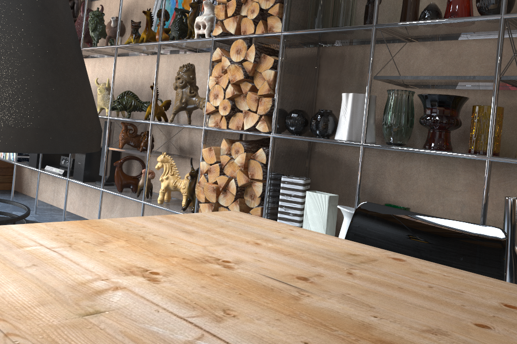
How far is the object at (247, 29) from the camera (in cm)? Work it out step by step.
Endpoints: (228, 31), (278, 38)
Real span ≈ 31.9 cm
Apparent span = √((278 - 228)² + (38 - 31)²) = 50 px
Focal length ≈ 510 px
Distance from the camera = focal length × real span / apparent span = 510 × 31.9 / 50 = 325.4 cm
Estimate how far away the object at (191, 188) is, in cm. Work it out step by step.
Endpoints: (191, 157), (186, 209)
Real span ≈ 34.6 cm
Apparent span = √((191 - 186)² + (209 - 157)²) = 52 px
Distance from the camera = focal length × real span / apparent span = 510 × 34.6 / 52 = 339.3 cm
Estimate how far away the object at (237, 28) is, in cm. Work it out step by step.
Endpoints: (214, 28), (256, 25)
Real span ≈ 27.1 cm
Apparent span = √((256 - 214)² + (28 - 25)²) = 42 px
Distance from the camera = focal length × real span / apparent span = 510 × 27.1 / 42 = 329.1 cm
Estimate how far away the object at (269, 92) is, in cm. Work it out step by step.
Endpoints: (259, 87), (300, 87)
Real span ≈ 23.7 cm
Apparent span = 300 - 259 = 41 px
Distance from the camera = focal length × real span / apparent span = 510 × 23.7 / 41 = 294.8 cm
